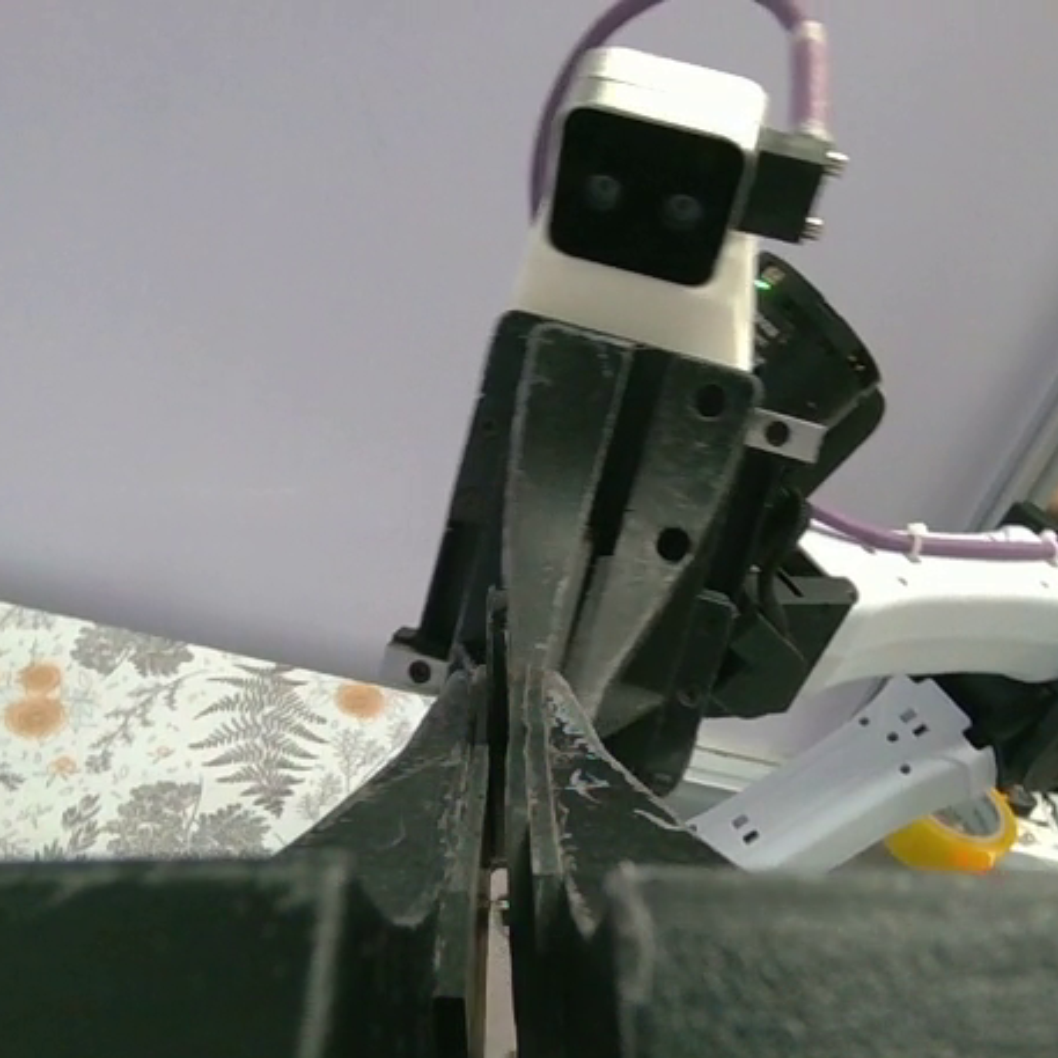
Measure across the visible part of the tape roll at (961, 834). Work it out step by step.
Real span: about 10.4 cm
Edge pixels: (901, 862), (1015, 822)
Apparent span = sqrt((1015 - 901)^2 + (862 - 822)^2) = 121 px
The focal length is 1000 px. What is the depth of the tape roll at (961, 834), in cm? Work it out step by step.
Distance from the camera = focal length * real span / apparent span = 1000 * 10.4 / 121 = 86.0 cm
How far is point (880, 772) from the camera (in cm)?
51.4
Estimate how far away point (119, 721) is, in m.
0.724
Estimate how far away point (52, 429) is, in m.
0.732
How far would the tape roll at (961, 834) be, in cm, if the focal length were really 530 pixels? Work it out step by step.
Distance from the camera = focal length * real span / apparent span = 530 * 10.4 / 121 = 45.6 cm
